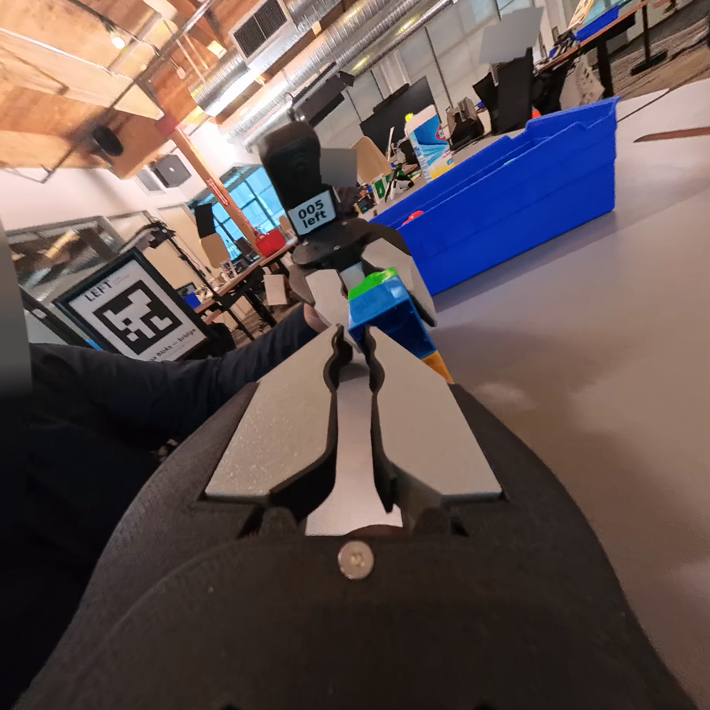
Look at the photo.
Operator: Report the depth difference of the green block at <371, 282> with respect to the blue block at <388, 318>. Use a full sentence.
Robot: The green block at <371, 282> is farther from the camera than the blue block at <388, 318> by 1.0 inches.
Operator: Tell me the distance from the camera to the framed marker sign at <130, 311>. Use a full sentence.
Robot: The framed marker sign at <130, 311> has a depth from the camera of 31.7 inches.
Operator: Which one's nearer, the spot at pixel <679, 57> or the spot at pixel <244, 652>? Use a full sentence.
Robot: Of the spot at pixel <244, 652> and the spot at pixel <679, 57>, the one nearer the lens is the spot at pixel <244, 652>.
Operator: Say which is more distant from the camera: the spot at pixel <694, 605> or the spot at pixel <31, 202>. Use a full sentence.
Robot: Between the spot at pixel <694, 605> and the spot at pixel <31, 202>, the greater distance from the camera belongs to the spot at pixel <31, 202>.
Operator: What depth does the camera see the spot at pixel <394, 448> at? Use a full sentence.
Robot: The distance from the camera to the spot at pixel <394, 448> is 2.9 inches.
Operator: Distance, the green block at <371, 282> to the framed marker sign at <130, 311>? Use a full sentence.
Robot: The direct distance between the green block at <371, 282> and the framed marker sign at <130, 311> works out to 35.0 inches.
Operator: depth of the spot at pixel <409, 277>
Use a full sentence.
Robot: The estimated depth of the spot at pixel <409, 277> from the camera is 7.9 inches.
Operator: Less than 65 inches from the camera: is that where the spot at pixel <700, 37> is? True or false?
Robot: False
